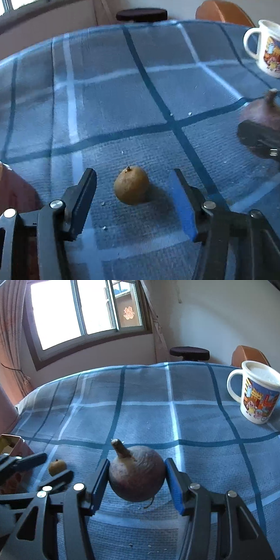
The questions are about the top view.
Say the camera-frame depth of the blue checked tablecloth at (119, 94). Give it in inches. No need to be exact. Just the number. 8
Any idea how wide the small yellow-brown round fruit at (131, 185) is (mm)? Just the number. 24
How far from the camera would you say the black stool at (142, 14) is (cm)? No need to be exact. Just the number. 153
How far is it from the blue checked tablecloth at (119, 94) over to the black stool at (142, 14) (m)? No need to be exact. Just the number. 1.82
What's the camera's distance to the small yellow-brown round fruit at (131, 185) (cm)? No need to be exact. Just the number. 11
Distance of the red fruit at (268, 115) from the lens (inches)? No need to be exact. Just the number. 3
